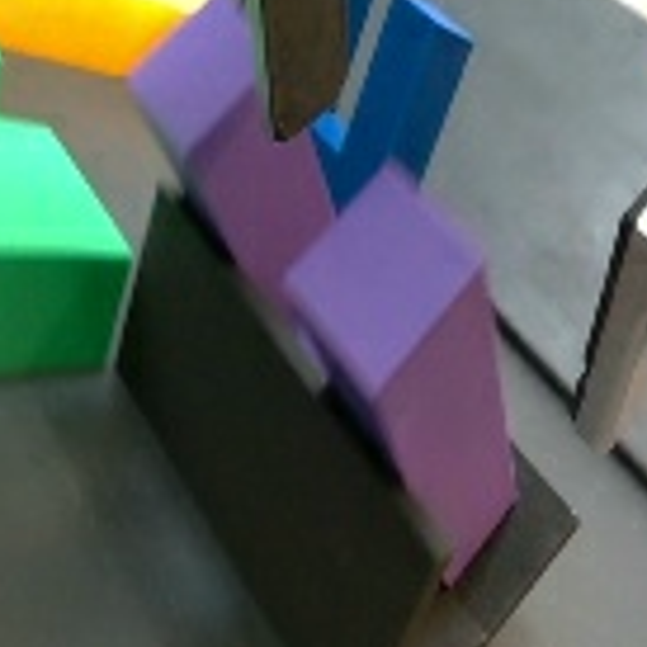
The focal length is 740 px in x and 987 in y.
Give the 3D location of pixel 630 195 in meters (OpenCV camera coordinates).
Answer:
(0.178, -0.056, 0.417)

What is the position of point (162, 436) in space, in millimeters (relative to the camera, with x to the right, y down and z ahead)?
(-47, 25, 221)

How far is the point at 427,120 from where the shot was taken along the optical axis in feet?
1.16

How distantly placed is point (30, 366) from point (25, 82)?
0.579ft

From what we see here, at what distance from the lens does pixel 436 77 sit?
344 mm

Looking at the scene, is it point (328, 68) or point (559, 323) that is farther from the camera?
point (559, 323)

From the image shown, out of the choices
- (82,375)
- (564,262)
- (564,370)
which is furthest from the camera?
(564,262)

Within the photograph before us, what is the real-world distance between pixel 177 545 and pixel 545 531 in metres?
0.11

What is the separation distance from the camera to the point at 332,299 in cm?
14.9

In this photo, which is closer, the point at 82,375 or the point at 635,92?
the point at 82,375

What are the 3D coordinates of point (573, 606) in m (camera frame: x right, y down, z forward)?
(0.090, 0.076, 0.255)

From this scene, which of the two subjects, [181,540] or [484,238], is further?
[484,238]

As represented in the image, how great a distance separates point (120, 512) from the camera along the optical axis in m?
0.20

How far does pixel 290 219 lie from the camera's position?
0.21m

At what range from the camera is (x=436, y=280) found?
14.4cm

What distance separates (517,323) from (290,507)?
0.804 feet

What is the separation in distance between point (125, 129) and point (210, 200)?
0.20 m

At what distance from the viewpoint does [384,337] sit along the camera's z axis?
0.467ft

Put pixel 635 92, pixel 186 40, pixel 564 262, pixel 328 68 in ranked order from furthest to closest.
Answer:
pixel 635 92
pixel 564 262
pixel 186 40
pixel 328 68

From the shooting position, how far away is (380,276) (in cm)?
14.8

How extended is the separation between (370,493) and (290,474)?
2.6cm

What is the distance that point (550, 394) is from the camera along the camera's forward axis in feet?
1.25

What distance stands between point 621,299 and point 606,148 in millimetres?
362
